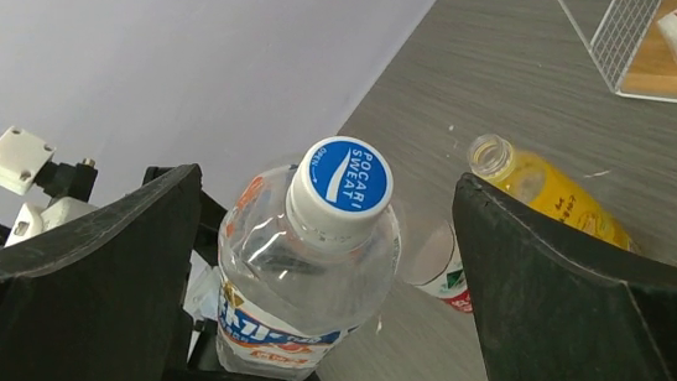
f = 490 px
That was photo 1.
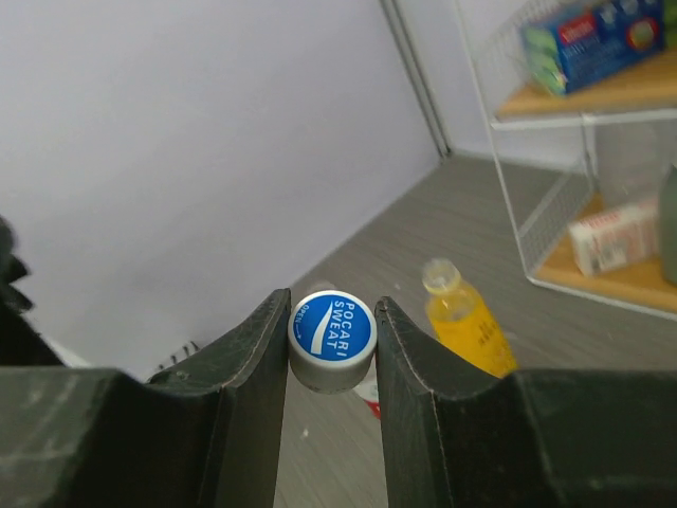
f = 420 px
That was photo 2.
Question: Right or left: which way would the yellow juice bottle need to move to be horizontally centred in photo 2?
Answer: left

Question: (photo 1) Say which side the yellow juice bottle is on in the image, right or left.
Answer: right

